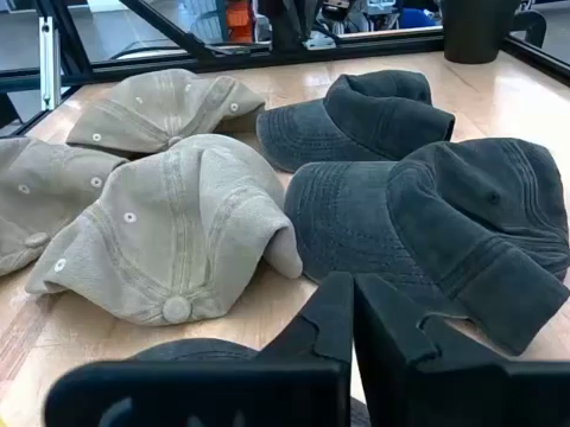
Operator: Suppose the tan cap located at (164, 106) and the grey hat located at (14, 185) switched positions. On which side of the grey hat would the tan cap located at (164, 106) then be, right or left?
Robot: left
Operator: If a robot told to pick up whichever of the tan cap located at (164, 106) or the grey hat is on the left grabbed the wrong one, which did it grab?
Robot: the tan cap
